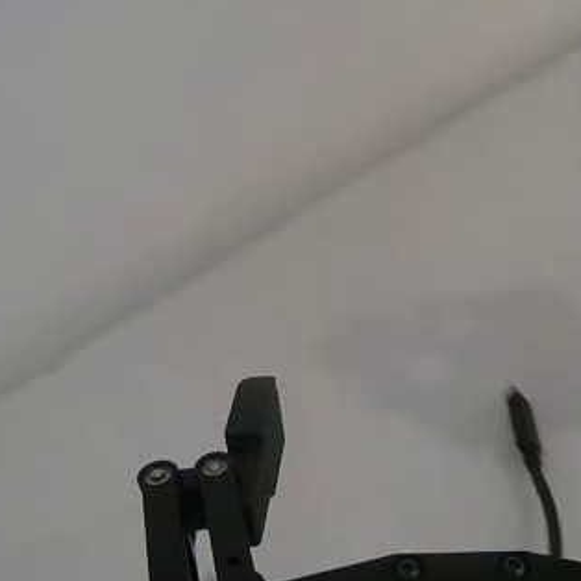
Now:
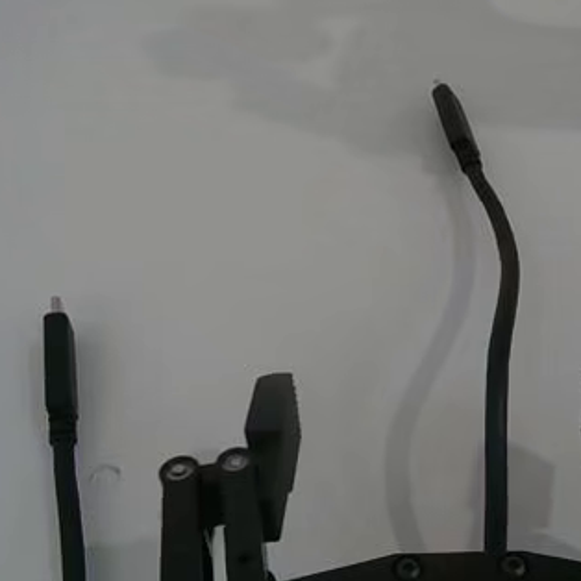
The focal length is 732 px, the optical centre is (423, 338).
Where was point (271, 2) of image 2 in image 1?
[390, 316]
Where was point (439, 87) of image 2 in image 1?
[515, 396]
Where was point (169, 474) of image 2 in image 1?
on the gripper
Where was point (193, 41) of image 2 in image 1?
[329, 352]
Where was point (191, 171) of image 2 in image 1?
[321, 467]
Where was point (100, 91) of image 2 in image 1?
hidden
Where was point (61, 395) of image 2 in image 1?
out of view
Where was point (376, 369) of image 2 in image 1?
out of view
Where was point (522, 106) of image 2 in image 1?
out of view
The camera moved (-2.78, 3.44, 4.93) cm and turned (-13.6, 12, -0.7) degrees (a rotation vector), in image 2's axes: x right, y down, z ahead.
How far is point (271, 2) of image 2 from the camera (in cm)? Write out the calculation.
Match in image 1: (390, 316)
Lens distortion: small
Corrected for the turn = (390, 316) rotated by (13.6, -12, 0.7) degrees = (229, 132)
Disparity in y = 132 - 2 = 130 px
Pixels from centre = 132 - 338 = -206 px
Depth = (focal length × move down - pixels from centre × move ahead) / disparity = (732 × 3.44 - (-206) × 4.93) / 130 = (2518.08 - (-1015.58)) / 130 = 3533.66 / 130 = 27.2 cm
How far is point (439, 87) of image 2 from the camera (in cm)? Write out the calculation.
Match in image 1: (515, 396)
Lens distortion: small
Corrected for the turn = (515, 396) rotated by (13.6, -12, 0.7) degrees = (361, 221)
Disparity in y = 221 - 87 = 134 px
Pixels from centre = 221 - 338 = -117 px
Depth = (focal length × move down - pixels from centre × move ahead) / disparity = (732 × 3.44 - (-117) × 4.93) / 134 = (2518.08 - (-576.81)) / 134 = 3094.89 / 134 = 23.1 cm
